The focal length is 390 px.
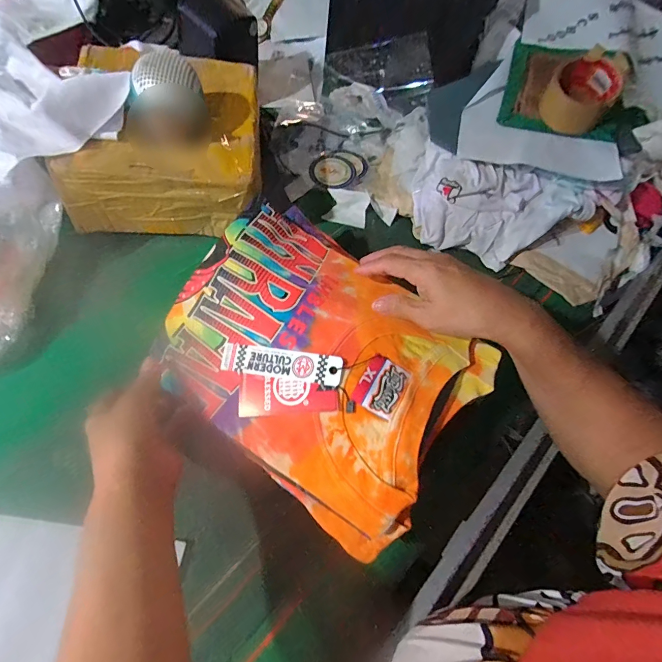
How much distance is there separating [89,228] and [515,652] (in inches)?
23.09

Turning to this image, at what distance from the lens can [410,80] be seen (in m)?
0.653

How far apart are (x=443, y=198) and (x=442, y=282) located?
0.271 meters

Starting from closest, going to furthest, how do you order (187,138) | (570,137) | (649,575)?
1. (649,575)
2. (187,138)
3. (570,137)

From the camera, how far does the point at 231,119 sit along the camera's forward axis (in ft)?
1.606

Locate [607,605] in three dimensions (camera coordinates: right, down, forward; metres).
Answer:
(0.164, 0.163, 0.227)

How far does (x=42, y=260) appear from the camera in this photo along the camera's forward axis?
452 millimetres

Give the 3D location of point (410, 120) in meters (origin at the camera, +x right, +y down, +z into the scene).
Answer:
(0.126, -0.332, 0.613)

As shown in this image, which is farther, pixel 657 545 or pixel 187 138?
pixel 187 138

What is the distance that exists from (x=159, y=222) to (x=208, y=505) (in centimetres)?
34.5

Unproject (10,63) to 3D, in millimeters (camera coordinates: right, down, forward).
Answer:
(-346, -288, 420)

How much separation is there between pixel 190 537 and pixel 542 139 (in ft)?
2.204

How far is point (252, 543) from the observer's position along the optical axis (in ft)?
1.214

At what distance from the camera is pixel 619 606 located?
0.730 feet

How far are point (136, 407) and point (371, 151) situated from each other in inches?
21.48

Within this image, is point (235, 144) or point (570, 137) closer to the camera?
point (235, 144)

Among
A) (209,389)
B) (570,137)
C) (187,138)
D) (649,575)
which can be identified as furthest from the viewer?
(570,137)

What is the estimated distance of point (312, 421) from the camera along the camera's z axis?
1.083 ft

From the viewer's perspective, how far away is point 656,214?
62.1 cm

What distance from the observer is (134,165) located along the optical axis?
16.83 inches

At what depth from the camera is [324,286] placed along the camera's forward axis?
1.242 ft

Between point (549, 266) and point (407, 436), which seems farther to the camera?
point (549, 266)

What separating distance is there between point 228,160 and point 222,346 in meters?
0.229
